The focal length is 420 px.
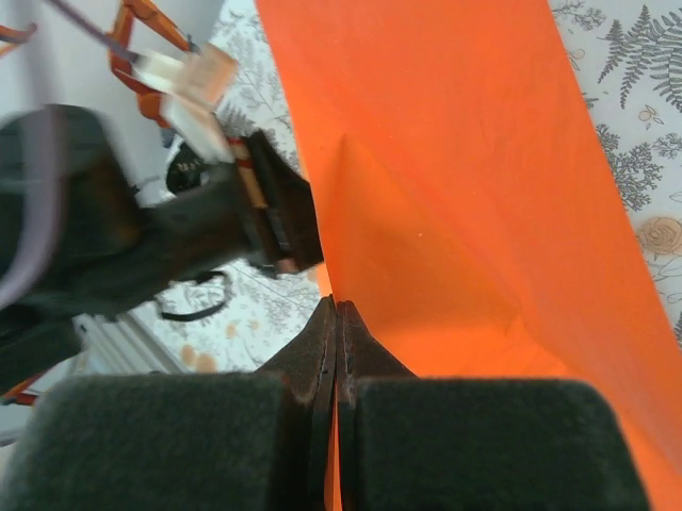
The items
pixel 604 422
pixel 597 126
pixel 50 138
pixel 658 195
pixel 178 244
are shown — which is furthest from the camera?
pixel 597 126

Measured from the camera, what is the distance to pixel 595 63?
0.327 meters

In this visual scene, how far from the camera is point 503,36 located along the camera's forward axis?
326 mm

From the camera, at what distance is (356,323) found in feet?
0.382

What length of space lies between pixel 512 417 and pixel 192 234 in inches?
9.98

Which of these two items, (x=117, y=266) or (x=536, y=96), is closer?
(x=117, y=266)

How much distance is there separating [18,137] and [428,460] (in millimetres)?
239

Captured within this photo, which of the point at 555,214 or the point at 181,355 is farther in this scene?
the point at 181,355

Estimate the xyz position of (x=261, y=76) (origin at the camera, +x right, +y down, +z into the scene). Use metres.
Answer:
(-0.104, -0.228, 0.534)

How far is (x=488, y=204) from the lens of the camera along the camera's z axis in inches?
12.15

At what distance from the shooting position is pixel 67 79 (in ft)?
1.801

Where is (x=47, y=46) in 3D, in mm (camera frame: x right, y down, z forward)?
(-369, -260, 519)

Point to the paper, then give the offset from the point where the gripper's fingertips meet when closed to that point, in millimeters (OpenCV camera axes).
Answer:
(458,160), offset (88, -89, 163)

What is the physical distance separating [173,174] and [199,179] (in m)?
0.055

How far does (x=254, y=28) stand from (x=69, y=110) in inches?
16.14

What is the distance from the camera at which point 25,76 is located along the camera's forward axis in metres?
0.515

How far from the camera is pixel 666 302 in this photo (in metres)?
0.291

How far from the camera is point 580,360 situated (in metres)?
0.290
